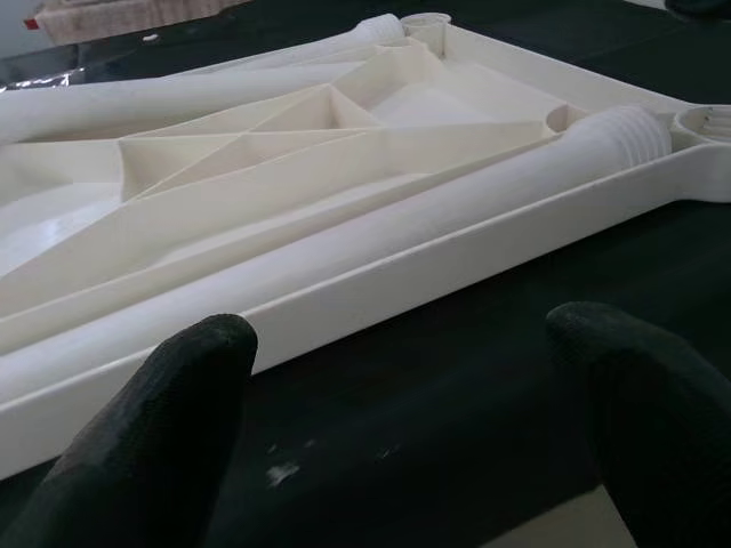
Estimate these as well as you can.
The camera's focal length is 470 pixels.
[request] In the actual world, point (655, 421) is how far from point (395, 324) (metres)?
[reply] 0.139 metres.
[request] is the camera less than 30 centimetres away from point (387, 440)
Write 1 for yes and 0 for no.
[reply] 1
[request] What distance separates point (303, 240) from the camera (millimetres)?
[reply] 188 millimetres.
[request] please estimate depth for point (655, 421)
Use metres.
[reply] 0.066 metres.
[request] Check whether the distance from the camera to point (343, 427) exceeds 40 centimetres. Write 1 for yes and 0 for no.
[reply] 0
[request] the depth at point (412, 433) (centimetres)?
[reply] 16.9 centimetres.
